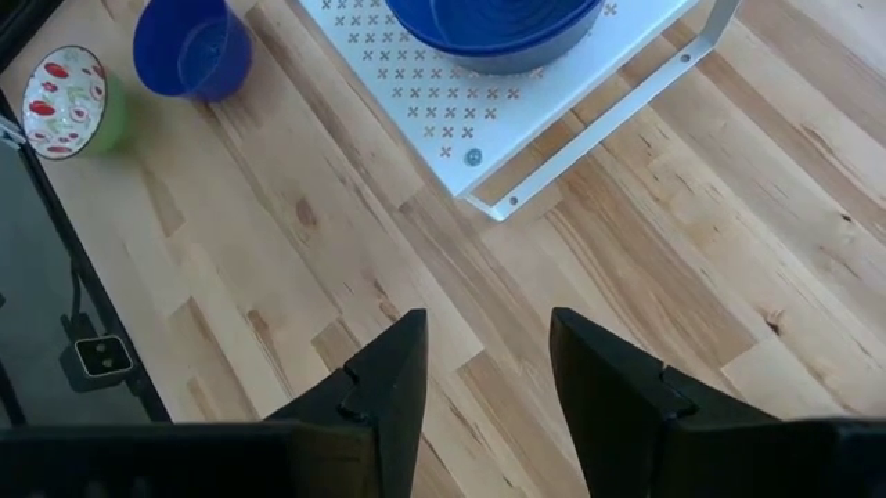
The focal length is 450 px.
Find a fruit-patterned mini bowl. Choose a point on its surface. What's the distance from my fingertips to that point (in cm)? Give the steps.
Where the fingertips would meet: at (495, 327), depth: about 10.9 cm
Fruit-patterned mini bowl: at (75, 97), depth: about 50.4 cm
Ahead = object depth - fingertip depth = 50.4 - 10.9 = 39.5 cm
Right of the fingertips: about -43.9 cm
Down from the fingertips: about -19.3 cm
Straight-line distance = sqrt(ahead^2 + right^2 + down^2) = sqrt(39.5^2 + (-43.9)^2 + (-19.3)^2) = 62.1 cm
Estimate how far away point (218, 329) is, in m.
0.452
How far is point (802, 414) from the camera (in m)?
0.306
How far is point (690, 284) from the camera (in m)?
0.332
